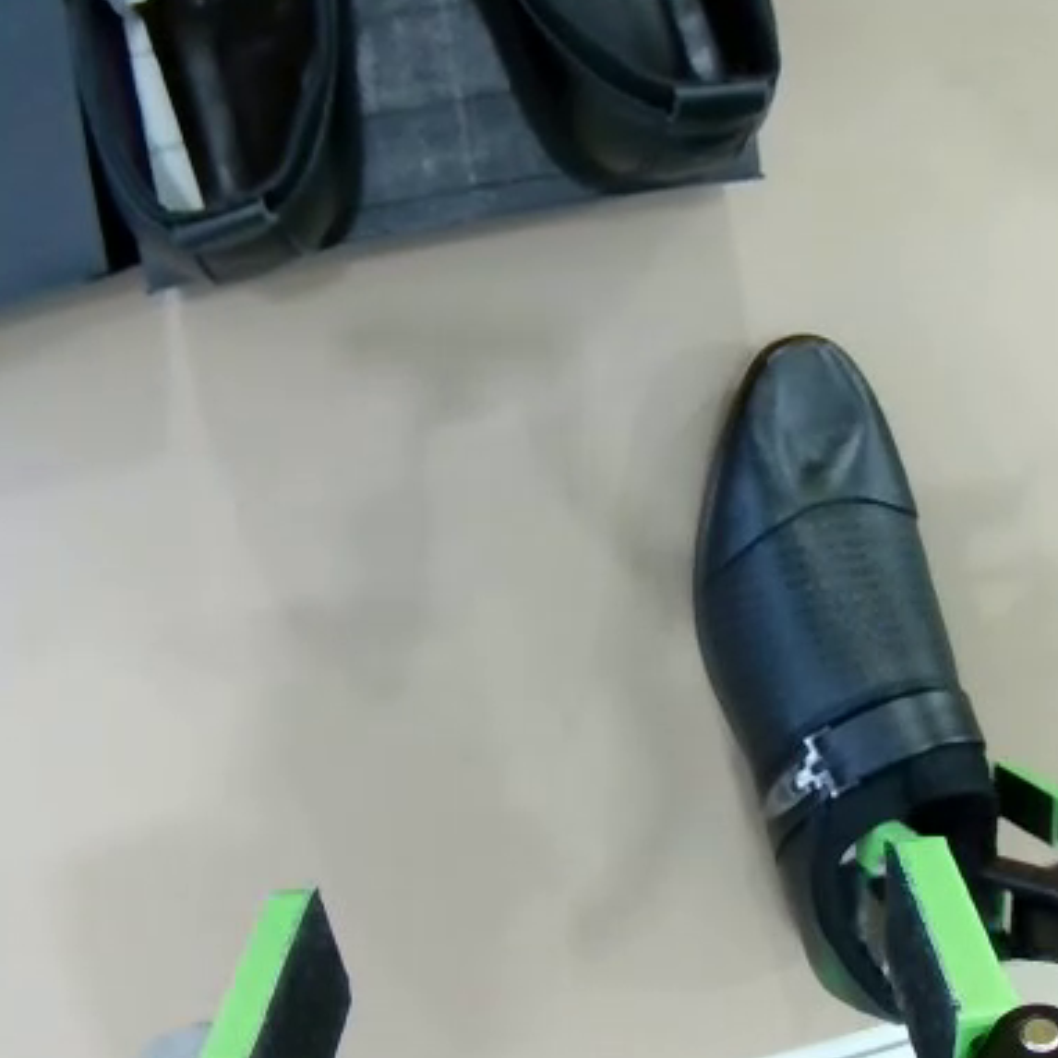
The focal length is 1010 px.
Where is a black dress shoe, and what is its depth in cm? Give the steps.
Position in the image: (826, 652)
Endpoints: (724, 709), (947, 645)
Span in the image = sqrt((947 - 724)^2 + (709 - 645)^2) = 232 px
Real span: about 9.0 cm
Depth = focal length * real span / span in the image = 1010 * 9.0 / 232 = 39.2 cm
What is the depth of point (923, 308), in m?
0.401
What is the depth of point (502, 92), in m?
0.301
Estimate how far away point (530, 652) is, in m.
0.404
